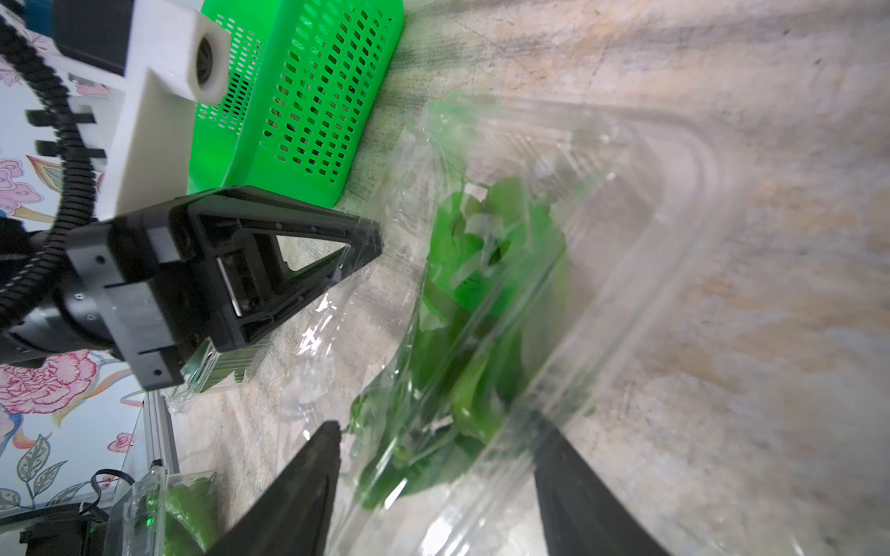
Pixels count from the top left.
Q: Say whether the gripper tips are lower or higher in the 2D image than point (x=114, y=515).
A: higher
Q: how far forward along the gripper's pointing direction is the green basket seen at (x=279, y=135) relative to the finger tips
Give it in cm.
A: 16.7
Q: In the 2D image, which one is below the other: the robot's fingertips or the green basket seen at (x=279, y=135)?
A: the robot's fingertips
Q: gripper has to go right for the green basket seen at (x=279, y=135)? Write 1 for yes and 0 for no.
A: 0
